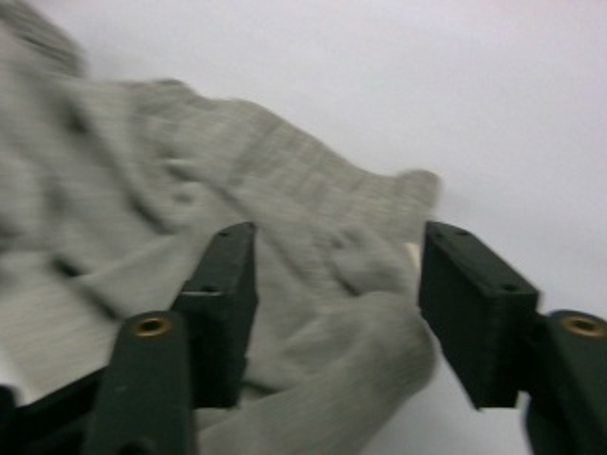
### Which of the cloth at (x=348, y=332) and point (x=410, y=321) is at the greater distance from the camera?
The cloth at (x=348, y=332).

### What's the camera depth reading for point (x=173, y=222)? Roughly is fine.
20 cm.

### What's the camera depth reading for point (x=59, y=283)? Roughly is fine.
19 cm.

### Would you say point (x=588, y=253) sits under 26 cm away from the camera? (yes/no)
Yes.

